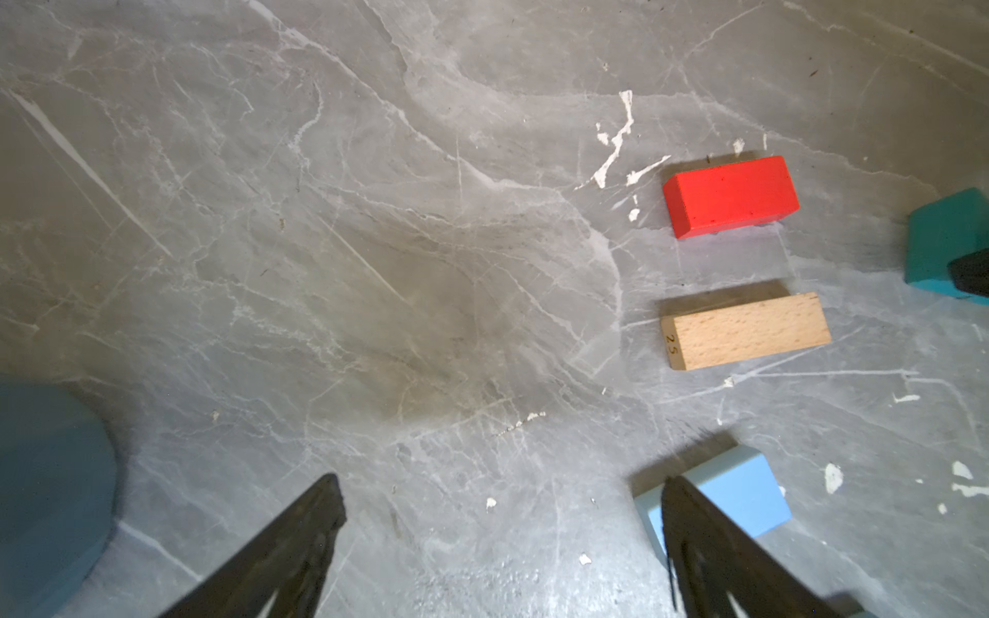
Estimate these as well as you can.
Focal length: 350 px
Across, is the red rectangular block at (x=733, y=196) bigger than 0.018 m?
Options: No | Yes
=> Yes
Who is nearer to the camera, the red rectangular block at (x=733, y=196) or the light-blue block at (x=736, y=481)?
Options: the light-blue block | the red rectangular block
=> the light-blue block
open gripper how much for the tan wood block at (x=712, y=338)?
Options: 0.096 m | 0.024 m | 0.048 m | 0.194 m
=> 0.024 m
